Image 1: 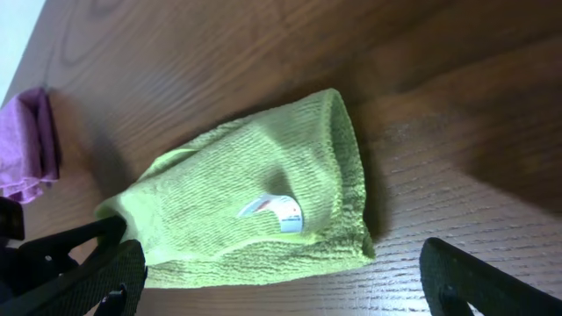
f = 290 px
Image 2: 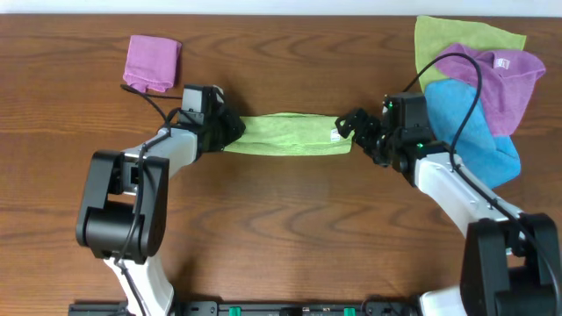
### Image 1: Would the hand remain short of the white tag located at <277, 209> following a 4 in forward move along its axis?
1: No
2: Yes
1

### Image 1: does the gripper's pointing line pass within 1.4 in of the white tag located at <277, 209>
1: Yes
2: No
1

